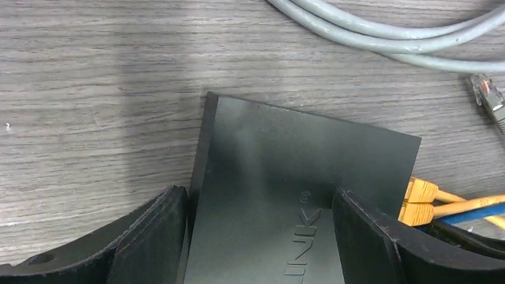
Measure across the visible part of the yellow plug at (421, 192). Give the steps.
Actual span ≈ 1.3 cm
Opposite edges: (418, 203), (425, 180)
Span in pixels = √((425 - 418)² + (203 - 180)²) = 24 px
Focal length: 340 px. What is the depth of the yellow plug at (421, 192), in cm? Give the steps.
Depth = focal length · actual span / span in pixels = 340 · 1.3 / 24 = 18.4 cm
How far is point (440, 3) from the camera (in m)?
0.17
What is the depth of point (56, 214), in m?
0.14
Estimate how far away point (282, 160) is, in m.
0.14
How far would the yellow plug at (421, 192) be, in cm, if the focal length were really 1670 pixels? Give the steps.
Depth = focal length · actual span / span in pixels = 1670 · 1.3 / 24 = 90.5 cm
